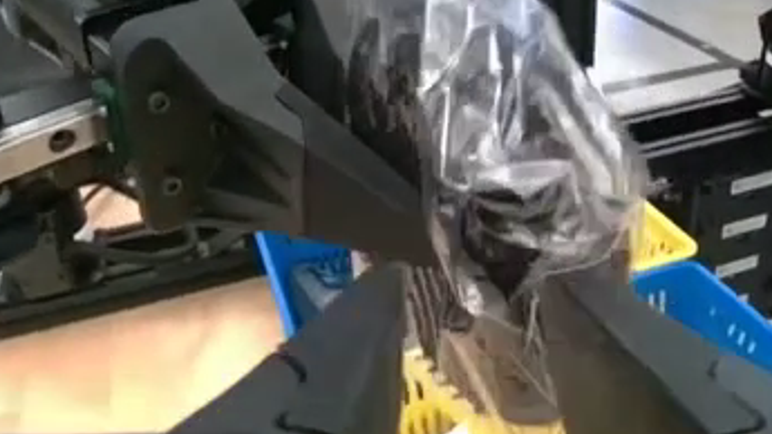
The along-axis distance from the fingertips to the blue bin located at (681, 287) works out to 246 millimetres.
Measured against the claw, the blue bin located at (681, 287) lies right.
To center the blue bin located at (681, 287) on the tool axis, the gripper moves 139 millimetres to the right and 143 millimetres down.
